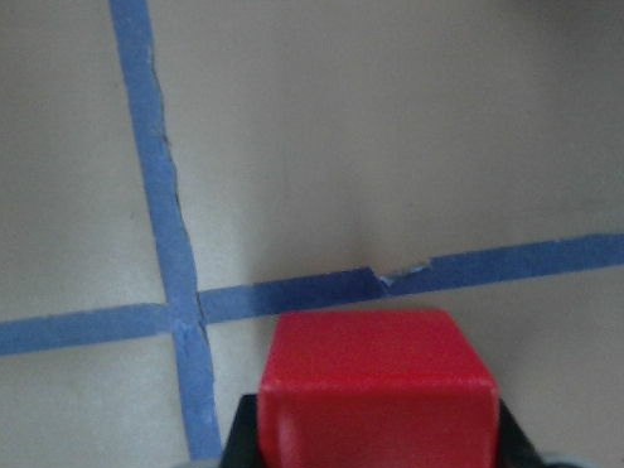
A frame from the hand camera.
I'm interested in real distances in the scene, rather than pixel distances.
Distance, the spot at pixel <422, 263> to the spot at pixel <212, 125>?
~0.069 m

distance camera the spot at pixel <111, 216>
~0.165 m

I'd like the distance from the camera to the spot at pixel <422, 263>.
~0.164 m

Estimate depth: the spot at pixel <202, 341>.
~0.170 m

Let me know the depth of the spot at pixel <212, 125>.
~0.159 m

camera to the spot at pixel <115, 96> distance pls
~0.159 m

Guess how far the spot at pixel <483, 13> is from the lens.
~0.151 m

